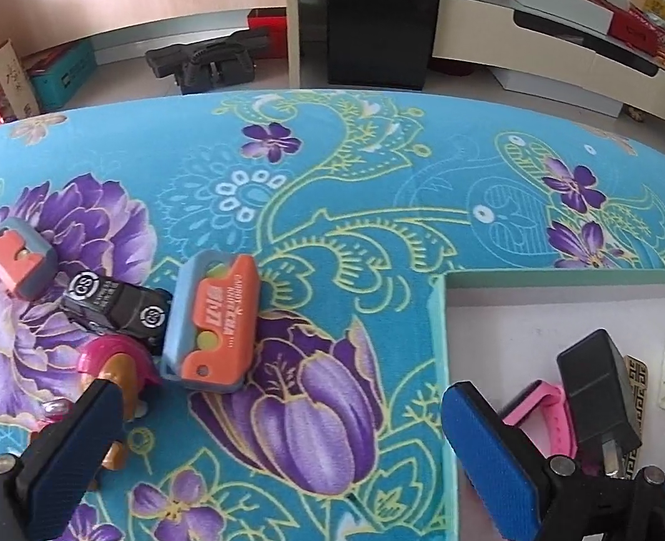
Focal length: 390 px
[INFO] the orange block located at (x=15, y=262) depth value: 18 cm
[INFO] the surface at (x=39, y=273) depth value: 19 cm
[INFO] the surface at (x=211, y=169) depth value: 25 cm
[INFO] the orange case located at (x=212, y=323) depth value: 17 cm
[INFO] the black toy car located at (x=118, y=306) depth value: 17 cm
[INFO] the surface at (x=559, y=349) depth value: 19 cm
